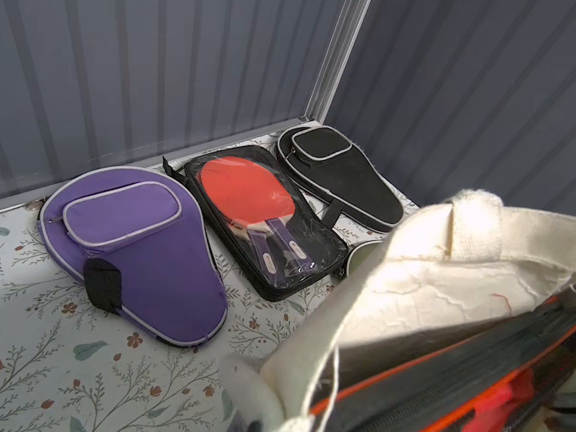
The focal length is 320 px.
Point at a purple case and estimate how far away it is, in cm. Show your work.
Pixel: (121, 227)
Edges: (77, 177), (216, 331)
Span in pixels = √((216 - 77)² + (331 - 177)²) = 207 px
Actual span ≈ 27.8 cm
Depth = focal length × actual span / span in pixels = 320 × 27.8 / 207 = 43.0 cm
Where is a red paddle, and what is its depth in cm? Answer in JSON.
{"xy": [242, 185], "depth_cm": 51.7}
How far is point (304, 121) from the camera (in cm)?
78.5
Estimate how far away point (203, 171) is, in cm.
50.7
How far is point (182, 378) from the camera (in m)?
0.355
